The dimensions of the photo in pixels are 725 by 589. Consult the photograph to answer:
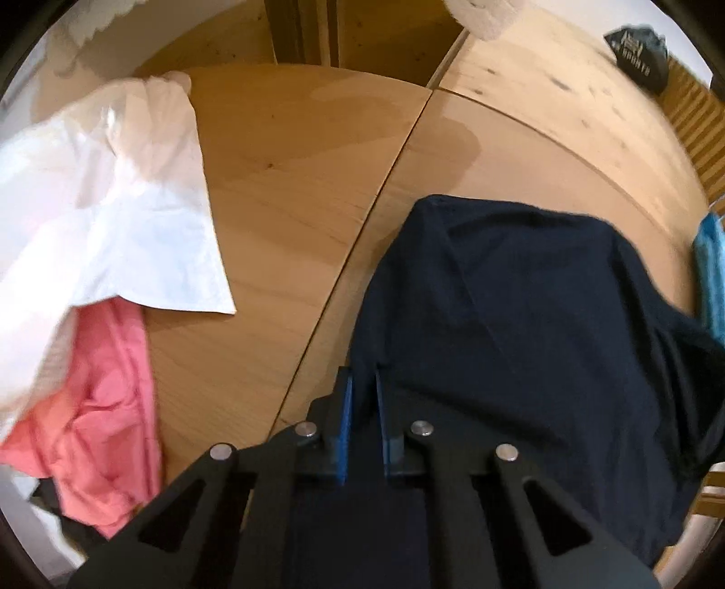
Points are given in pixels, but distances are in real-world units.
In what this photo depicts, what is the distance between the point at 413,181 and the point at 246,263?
111 millimetres

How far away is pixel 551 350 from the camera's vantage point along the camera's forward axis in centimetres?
12.8

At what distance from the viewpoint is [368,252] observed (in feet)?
0.484

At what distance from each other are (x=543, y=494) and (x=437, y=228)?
0.130m

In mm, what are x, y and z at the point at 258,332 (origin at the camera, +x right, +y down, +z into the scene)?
(-53, 15, 137)

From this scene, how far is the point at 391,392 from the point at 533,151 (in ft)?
0.717

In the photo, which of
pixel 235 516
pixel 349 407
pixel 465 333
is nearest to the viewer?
pixel 235 516

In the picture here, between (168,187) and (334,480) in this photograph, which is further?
(168,187)

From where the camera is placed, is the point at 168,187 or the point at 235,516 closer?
the point at 235,516

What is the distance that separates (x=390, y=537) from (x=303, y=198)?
7.53 inches

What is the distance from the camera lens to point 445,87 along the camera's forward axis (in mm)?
189

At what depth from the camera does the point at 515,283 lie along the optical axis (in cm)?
13.9

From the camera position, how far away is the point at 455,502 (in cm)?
5.0

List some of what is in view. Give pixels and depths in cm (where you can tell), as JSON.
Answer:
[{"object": "blue cloth", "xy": [712, 272]}, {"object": "garment", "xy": [521, 326], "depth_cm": 13.2}]

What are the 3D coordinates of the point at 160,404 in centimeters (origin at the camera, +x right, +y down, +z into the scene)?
(-11.9, 6.0, 12.6)

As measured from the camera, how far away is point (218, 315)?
139 mm

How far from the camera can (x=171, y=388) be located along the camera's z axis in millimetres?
128

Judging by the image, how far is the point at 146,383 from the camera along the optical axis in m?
0.125
